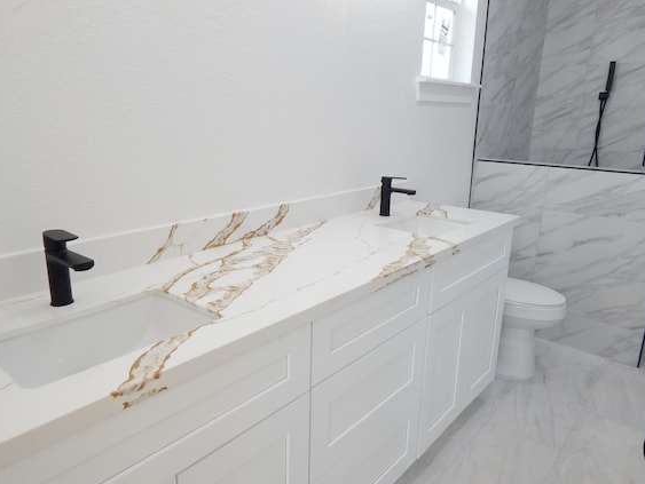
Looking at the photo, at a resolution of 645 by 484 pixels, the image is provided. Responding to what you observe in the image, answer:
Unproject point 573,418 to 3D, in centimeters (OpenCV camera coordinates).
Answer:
(112, 79, 218)

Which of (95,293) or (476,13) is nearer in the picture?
(95,293)

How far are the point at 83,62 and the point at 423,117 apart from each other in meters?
1.65

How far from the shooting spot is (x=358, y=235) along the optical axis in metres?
1.70

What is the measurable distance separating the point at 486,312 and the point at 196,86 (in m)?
1.47

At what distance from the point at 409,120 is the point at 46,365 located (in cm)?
181

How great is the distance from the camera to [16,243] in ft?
3.47

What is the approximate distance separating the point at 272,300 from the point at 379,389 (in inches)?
20.9

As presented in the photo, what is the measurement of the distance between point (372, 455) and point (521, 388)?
4.12 ft

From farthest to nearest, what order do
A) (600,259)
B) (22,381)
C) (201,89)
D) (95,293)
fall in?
(600,259) → (201,89) → (95,293) → (22,381)

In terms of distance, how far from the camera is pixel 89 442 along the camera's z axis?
28.4 inches

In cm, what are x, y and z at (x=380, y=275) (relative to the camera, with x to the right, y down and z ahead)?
(16, 9, 128)

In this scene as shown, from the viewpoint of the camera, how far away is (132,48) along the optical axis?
1182 mm

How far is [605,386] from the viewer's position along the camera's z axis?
2460 mm

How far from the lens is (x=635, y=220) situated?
2504 millimetres

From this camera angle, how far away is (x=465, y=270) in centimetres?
178

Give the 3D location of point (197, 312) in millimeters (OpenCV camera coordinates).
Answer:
(-283, 161, 1071)

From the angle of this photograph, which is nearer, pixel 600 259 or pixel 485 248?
pixel 485 248

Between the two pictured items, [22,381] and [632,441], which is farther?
[632,441]

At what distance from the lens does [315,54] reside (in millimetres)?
1691

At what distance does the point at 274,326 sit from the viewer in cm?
97

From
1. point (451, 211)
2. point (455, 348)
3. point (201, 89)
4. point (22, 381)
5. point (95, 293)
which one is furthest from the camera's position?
point (451, 211)

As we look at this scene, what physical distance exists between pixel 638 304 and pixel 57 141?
2.78 meters
